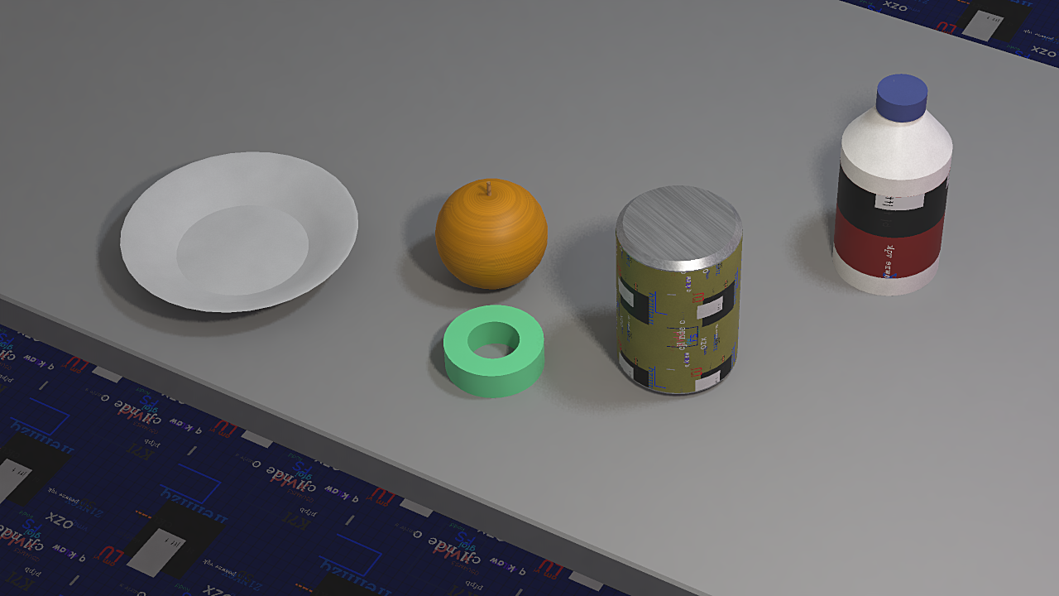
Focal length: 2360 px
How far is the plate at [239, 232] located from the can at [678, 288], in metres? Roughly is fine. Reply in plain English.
0.3 m or so.
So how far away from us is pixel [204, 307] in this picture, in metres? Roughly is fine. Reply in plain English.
That's 1.5 m.
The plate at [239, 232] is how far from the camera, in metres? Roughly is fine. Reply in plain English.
The camera is 1.5 m from the plate at [239, 232].
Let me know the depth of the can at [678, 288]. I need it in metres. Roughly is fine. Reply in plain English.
It's about 1.4 m away.
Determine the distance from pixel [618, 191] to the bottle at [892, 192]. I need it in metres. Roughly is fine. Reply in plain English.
It comes to 0.2 m.
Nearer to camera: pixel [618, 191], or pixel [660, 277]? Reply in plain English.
Looks like pixel [660, 277].
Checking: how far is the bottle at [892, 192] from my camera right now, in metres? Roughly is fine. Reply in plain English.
About 1.4 m.
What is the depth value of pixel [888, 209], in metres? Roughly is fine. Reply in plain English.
Maybe 1.4 m.
